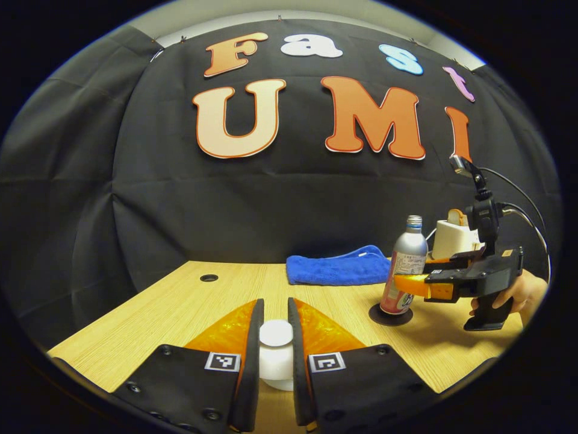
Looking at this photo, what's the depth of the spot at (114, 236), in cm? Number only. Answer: 47.9
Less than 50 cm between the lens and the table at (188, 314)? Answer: Yes
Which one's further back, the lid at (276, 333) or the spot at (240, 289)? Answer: spot at (240, 289)
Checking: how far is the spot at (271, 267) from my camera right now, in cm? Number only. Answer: 63.0
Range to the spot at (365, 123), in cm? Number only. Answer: 51.0
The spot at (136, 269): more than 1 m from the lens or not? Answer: No
